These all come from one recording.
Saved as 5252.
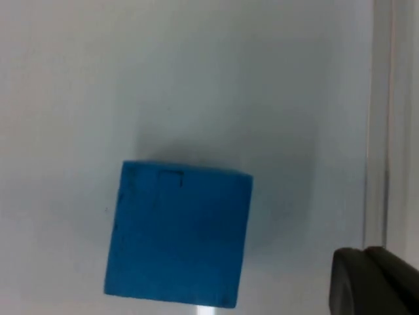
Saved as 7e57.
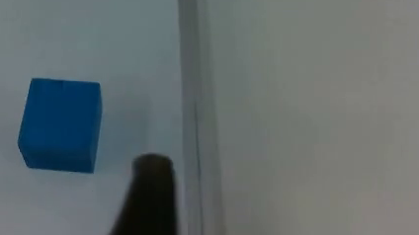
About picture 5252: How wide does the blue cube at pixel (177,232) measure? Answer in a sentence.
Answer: The physical width of the blue cube at pixel (177,232) comes out to 4.6 cm.
